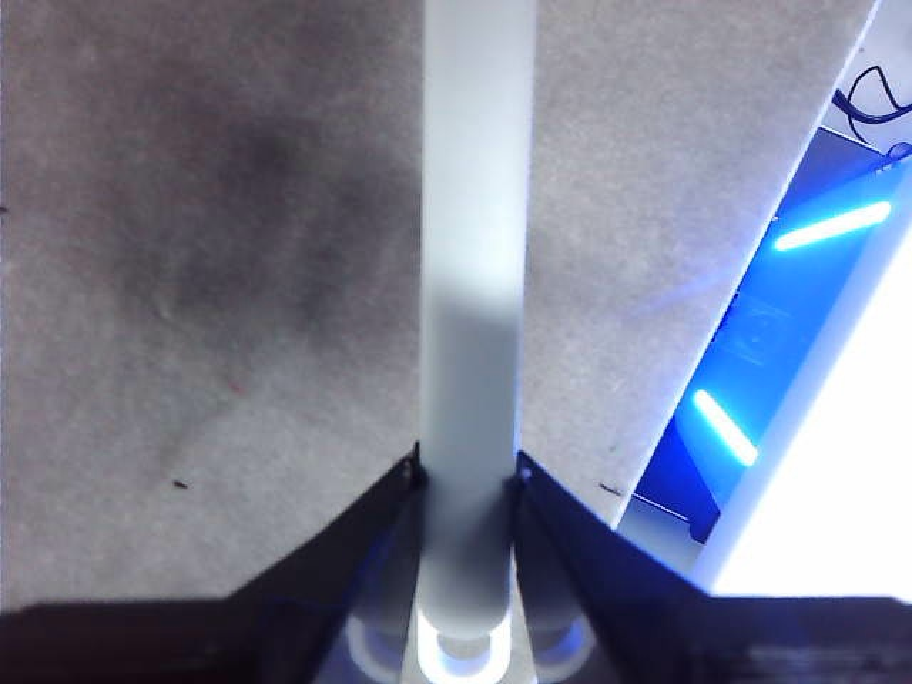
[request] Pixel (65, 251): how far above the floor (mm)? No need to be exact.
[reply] About 0mm.
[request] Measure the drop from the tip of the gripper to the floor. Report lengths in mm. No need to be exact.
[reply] About 100mm.
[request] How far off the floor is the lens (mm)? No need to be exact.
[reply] About 228mm.
